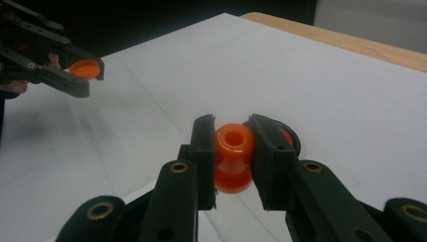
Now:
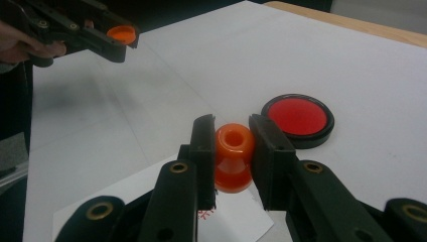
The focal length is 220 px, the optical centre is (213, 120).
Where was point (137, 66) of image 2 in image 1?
[112, 88]
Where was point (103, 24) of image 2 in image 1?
[67, 57]
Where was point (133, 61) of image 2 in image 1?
[107, 84]
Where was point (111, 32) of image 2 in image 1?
[73, 68]
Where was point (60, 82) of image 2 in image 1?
[32, 108]
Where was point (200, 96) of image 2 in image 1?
[173, 120]
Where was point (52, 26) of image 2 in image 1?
[9, 66]
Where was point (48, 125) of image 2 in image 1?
[15, 158]
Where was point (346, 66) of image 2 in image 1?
[319, 82]
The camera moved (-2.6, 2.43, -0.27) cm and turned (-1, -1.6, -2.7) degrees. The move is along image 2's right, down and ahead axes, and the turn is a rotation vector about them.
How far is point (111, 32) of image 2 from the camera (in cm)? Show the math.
In image 1: (73, 68)
Lens distortion: small
Without the rotation = (73, 68) rotated by (1, 1.6, 2.7) degrees = (84, 59)
Disparity in x = 84 - 111 = -27 px
Pixels from centre = 84 - 213 = -129 px
Depth = (focal length * move right - pixels from centre * move ahead) / disparity = (220 * (-2.6) - (-129) * (-0.27)) / (-27) = (-572 - 34.83) / (-27) = -606.83 / (-27) = 22.5 cm
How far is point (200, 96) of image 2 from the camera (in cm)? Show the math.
In image 1: (173, 120)
Lens distortion: small
Without the rotation = (173, 120) rotated by (1, 1.6, 2.7) degrees = (179, 114)
Disparity in x = 179 - 200 = -21 px
Pixels from centre = 179 - 213 = -34 px
Depth = (focal length * move right - pixels from centre * move ahead) / disparity = (220 * (-2.6) - (-34) * (-0.27)) / (-21) = (-572 - 9.18) / (-21) = -581.18 / (-21) = 27.7 cm
